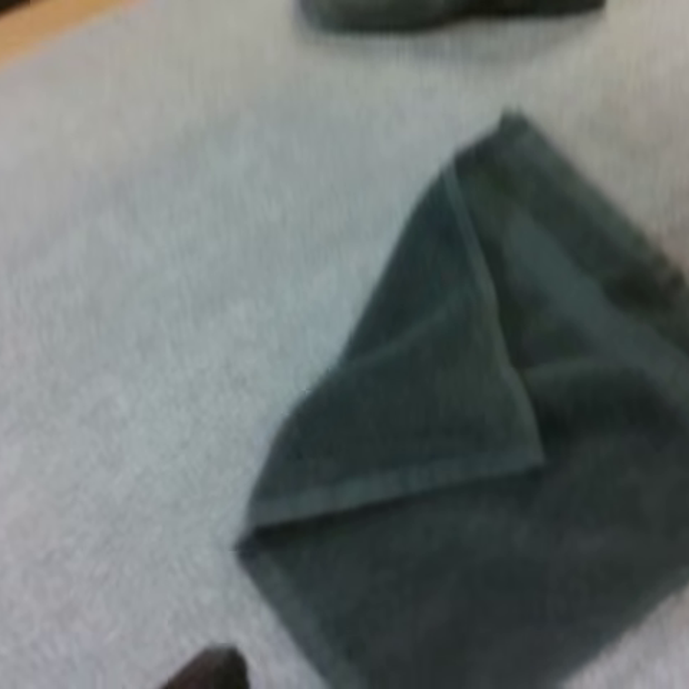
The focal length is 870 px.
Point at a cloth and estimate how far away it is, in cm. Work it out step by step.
Location: (544, 431)
Edges: (361, 322), (648, 609)
Size in pixels = √((648 - 361)² + (609 - 322)²) = 406 px
Physical size ≈ 19.9 cm
Distance = focal length · physical size / size in pixels = 870 · 19.9 / 406 = 42.6 cm
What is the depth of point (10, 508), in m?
0.417
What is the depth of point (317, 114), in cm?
53.1
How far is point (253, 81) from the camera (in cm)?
53.6
